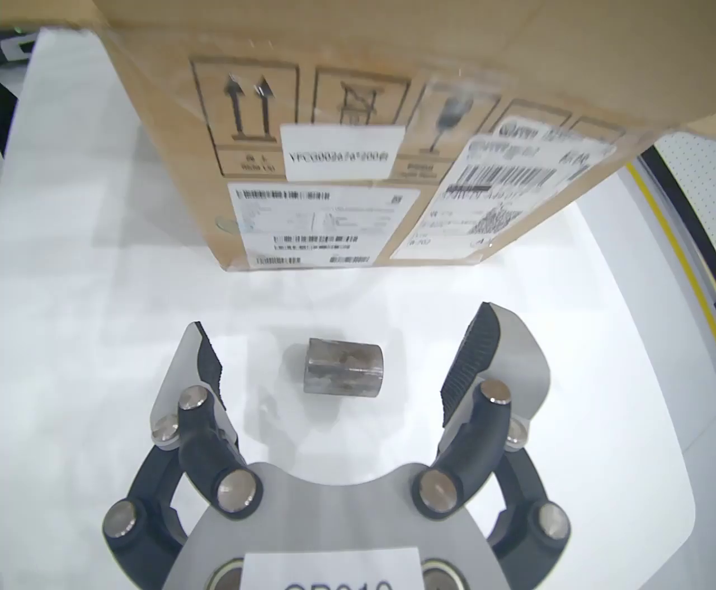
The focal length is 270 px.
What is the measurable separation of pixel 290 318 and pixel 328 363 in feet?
0.184

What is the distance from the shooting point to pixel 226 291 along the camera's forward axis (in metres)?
0.209

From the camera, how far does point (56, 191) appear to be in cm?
20.4

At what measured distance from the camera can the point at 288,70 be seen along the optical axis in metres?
0.082

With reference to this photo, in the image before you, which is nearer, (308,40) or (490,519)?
(308,40)

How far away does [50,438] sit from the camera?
0.538ft

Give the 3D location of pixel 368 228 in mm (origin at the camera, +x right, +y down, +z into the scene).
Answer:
(12, -46, 177)

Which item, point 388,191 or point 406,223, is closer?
point 388,191

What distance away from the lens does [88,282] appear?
7.59 inches

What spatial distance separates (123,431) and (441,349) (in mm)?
235

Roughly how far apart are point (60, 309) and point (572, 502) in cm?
42.5

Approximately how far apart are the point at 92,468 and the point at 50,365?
76 millimetres

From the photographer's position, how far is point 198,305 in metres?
0.203

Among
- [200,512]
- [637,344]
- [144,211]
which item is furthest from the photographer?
[637,344]

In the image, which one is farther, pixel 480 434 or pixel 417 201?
pixel 417 201

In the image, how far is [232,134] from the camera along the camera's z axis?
102mm

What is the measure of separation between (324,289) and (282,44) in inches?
6.43

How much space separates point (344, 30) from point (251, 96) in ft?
0.122

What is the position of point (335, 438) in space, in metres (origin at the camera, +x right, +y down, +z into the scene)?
(-0.010, 0.100, 0.194)

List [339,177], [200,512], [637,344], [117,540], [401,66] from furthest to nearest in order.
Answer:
[637,344] > [200,512] > [339,177] > [401,66] > [117,540]

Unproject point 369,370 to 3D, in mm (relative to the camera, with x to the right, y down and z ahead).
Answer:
(13, 47, 177)

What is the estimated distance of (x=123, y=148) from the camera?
22.4cm

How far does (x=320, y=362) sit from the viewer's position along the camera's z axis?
0.570ft
